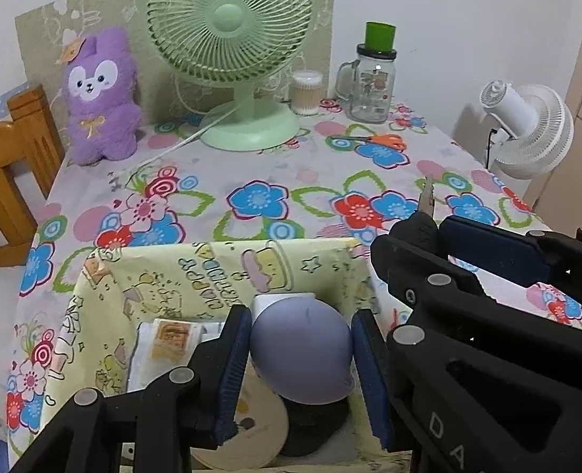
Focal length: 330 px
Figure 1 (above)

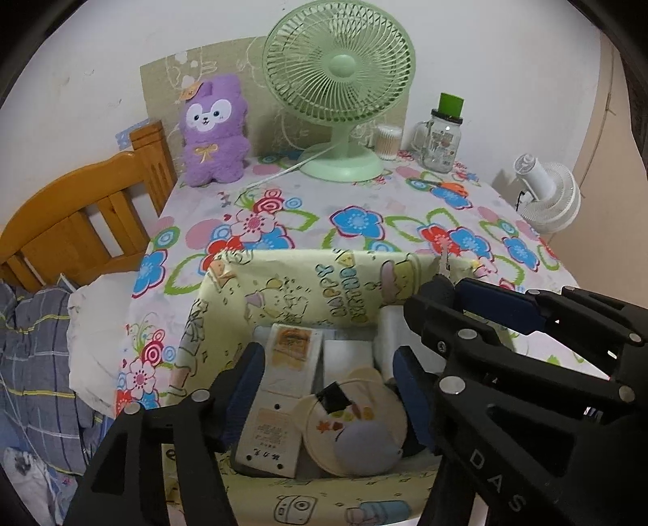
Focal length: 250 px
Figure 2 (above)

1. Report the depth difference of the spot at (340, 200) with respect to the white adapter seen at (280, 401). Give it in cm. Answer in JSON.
{"value_cm": 21.3}
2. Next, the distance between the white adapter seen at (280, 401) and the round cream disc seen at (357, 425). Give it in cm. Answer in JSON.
{"value_cm": 5.7}
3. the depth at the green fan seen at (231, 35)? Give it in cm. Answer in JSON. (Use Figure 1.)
{"value_cm": 32.2}
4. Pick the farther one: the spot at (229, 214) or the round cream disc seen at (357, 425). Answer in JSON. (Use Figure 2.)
{"value": "spot at (229, 214)"}
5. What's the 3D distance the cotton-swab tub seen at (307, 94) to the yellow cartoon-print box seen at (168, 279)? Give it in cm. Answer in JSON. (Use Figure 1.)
{"value_cm": 45.8}
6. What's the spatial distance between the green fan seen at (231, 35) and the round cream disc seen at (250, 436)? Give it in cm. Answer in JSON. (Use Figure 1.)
{"value_cm": 39.0}
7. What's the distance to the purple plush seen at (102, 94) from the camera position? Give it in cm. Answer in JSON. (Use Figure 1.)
{"value_cm": 40.2}
